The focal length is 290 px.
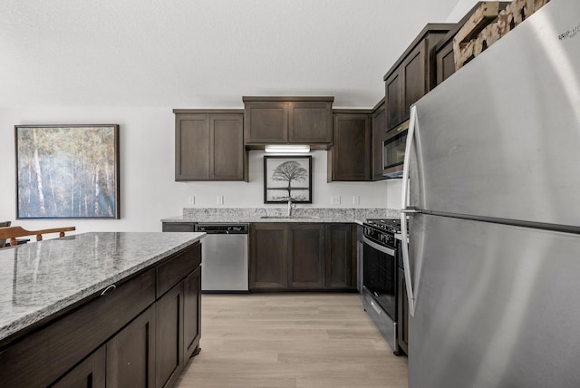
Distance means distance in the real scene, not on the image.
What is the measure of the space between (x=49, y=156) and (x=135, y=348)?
4284mm

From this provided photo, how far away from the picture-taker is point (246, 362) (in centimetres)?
213

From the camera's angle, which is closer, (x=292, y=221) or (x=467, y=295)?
(x=467, y=295)

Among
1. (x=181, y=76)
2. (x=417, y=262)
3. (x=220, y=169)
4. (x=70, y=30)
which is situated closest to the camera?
(x=417, y=262)

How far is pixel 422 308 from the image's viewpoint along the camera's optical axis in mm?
1207

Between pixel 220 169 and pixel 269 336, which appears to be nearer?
pixel 269 336

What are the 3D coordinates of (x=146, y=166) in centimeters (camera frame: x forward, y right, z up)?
(430, -216, 42)

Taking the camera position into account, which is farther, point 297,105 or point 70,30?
point 297,105

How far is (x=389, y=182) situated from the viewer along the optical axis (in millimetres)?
4230

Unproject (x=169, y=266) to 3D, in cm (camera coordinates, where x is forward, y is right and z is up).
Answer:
(163, -69, -42)

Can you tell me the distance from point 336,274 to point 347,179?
1301 millimetres

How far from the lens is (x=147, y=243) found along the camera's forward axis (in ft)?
5.64

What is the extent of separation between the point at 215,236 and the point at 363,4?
284cm

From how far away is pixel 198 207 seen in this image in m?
4.32

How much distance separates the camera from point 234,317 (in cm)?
290

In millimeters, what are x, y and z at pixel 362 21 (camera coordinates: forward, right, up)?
(2258, 569, 1364)

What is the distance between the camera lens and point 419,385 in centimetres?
125

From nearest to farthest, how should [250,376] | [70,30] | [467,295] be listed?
[467,295] < [250,376] < [70,30]

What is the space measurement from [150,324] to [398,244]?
1.72m

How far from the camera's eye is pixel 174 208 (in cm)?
432

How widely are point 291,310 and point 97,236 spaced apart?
1996 mm

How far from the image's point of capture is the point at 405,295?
2068mm

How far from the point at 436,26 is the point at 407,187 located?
123 cm
